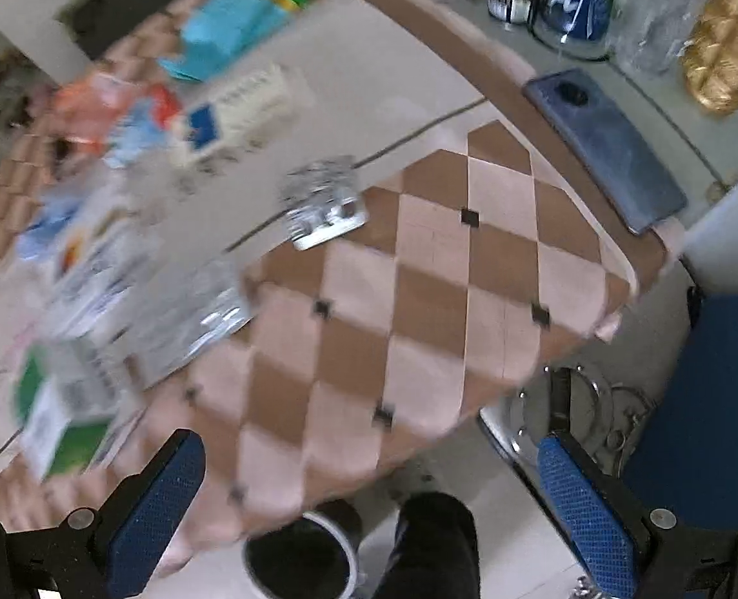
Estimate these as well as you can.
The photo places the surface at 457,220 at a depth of 284 mm.
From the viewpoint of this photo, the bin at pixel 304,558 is 753 mm away.
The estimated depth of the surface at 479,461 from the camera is 909 mm.
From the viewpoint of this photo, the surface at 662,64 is 286 mm away.
